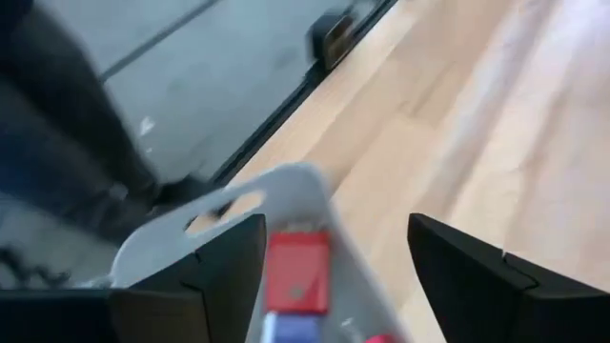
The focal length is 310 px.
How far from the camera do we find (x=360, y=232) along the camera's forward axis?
25.3cm

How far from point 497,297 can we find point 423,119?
27.2cm

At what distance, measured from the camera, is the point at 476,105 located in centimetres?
31.4

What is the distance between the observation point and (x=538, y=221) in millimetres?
245

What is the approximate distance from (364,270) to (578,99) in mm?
285

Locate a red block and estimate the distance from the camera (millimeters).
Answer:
(296, 272), 215 millimeters

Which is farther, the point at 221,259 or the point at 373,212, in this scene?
the point at 373,212

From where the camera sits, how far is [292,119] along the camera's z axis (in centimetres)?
32.6

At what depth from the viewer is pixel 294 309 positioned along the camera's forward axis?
20.3cm

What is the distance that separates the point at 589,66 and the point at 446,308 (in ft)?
1.299

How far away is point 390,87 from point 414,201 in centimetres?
13.9

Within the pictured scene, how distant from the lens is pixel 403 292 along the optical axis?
8.91 inches

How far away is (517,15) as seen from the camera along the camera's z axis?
1.263ft

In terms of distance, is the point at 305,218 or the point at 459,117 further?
the point at 459,117

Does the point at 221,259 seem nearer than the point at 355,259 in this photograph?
Yes

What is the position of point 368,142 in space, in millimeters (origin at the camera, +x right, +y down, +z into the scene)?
(61, -30, 301)

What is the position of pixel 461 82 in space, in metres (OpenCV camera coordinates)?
(0.169, -0.099, 0.332)

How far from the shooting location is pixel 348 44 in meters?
0.371
